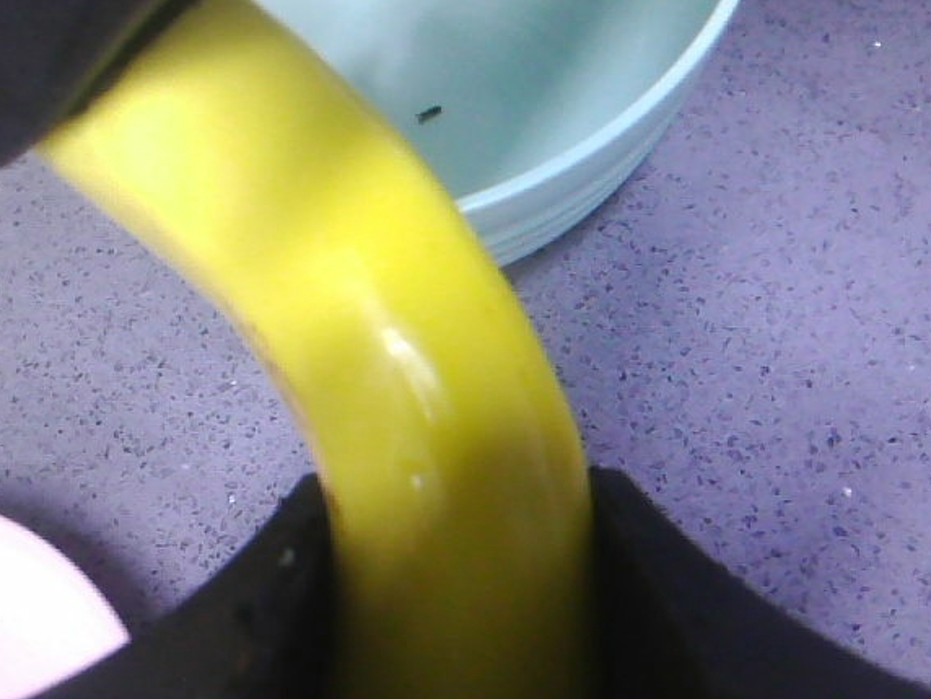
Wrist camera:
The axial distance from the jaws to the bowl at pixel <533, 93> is 0.193 m.
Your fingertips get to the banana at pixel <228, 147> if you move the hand 0.025 m to the left, 0.061 m up and 0.007 m back.
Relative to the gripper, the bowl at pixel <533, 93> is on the right.
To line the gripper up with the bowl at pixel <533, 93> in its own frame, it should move 0.028 m to the right and 0.055 m up.
